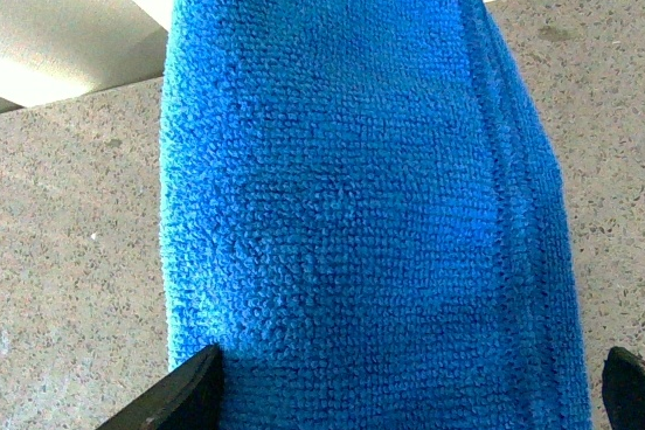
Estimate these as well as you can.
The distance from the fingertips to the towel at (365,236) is 0.029 m.
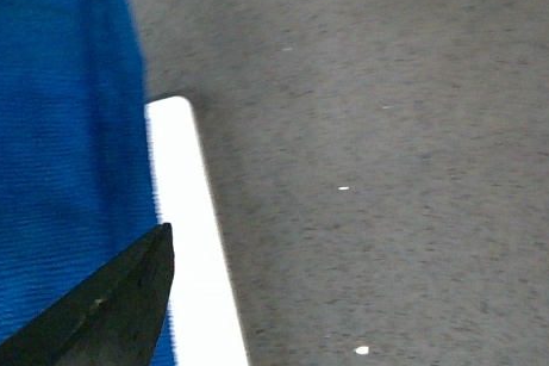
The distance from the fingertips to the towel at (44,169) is 0.139 m.
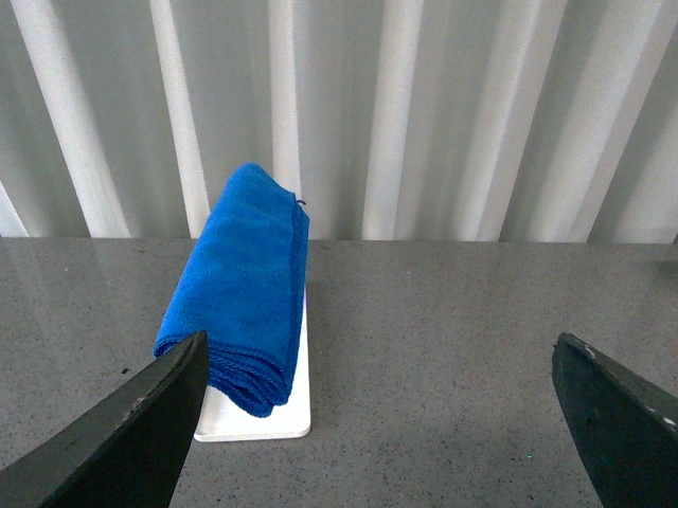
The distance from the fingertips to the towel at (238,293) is 0.217 m.
